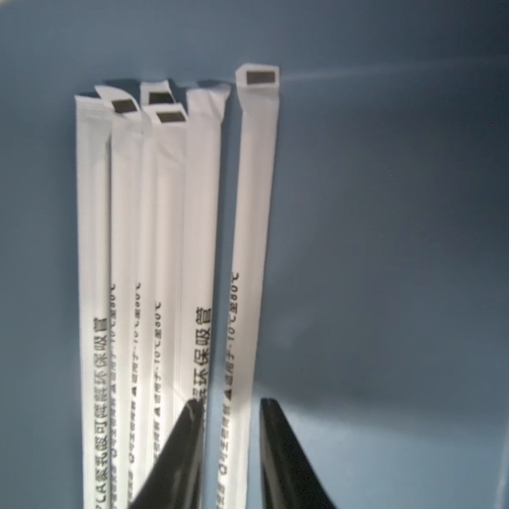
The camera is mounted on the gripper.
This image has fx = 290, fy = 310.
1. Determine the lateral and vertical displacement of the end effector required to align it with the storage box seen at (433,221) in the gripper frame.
7 cm right, then 6 cm up.
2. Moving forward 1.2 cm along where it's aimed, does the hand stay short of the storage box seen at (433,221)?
Yes.
